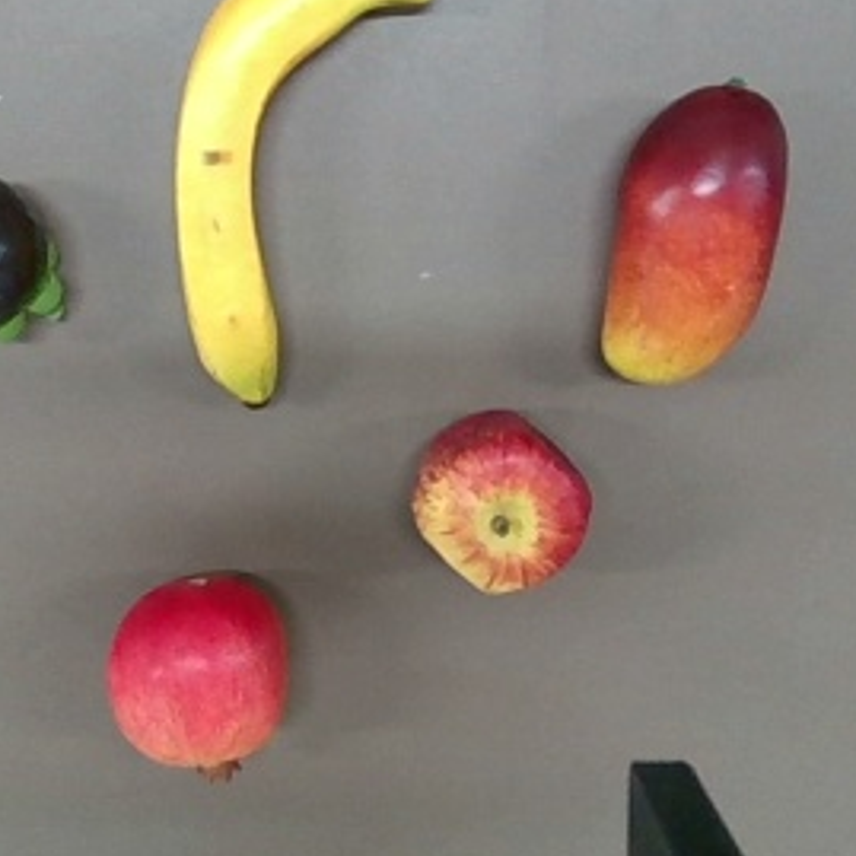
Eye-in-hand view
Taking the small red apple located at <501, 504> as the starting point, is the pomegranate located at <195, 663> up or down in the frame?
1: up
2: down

2

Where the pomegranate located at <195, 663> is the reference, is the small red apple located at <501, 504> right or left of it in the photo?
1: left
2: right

2

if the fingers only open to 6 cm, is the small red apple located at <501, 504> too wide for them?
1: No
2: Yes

2

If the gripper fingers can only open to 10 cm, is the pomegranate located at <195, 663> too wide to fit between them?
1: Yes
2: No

2

